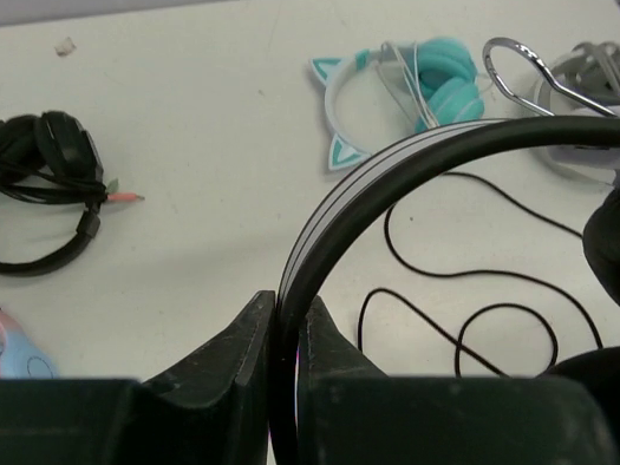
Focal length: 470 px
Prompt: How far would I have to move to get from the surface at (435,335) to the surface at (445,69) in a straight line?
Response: Just about 31.9 cm.

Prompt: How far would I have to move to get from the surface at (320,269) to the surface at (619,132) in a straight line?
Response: Just about 8.5 cm.

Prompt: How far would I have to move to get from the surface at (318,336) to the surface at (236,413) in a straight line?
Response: Just about 4.1 cm.

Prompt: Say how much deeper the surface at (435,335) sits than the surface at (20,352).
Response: Depth difference is 10.1 cm.

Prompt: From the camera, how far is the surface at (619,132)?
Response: Looks like 12.0 cm.

